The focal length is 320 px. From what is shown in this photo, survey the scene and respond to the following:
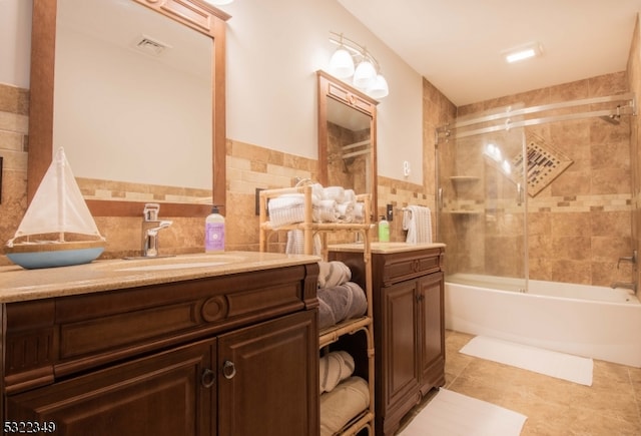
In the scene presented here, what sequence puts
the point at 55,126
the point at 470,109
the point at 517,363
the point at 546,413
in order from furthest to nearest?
the point at 470,109 → the point at 517,363 → the point at 546,413 → the point at 55,126

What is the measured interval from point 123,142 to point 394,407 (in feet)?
5.40

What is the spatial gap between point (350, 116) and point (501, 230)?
2051mm

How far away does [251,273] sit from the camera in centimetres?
88

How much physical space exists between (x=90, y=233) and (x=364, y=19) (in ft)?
7.51

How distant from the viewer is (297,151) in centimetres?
180

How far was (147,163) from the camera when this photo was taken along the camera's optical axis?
1.22 metres

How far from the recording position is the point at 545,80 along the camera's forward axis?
338 centimetres

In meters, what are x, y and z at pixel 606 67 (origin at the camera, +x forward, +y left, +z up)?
(3.11, -2.79, 1.46)

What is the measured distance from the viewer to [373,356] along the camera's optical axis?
1.46 metres

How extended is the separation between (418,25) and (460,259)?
224 centimetres

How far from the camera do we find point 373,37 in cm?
252

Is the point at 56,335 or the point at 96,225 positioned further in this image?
the point at 96,225

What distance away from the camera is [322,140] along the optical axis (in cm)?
194

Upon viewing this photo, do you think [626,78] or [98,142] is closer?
[98,142]

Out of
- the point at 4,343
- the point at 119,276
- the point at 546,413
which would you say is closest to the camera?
the point at 4,343

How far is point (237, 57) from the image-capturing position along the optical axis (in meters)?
1.51

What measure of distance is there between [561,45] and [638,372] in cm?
257

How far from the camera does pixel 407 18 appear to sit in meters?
2.33

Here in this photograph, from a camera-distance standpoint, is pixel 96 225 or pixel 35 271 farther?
pixel 96 225

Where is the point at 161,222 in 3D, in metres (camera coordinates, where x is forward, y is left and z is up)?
(1.16, 0.58, -0.01)

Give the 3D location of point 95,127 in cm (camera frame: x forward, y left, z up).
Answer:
(110, 77, 31)

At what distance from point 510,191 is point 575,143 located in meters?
1.03
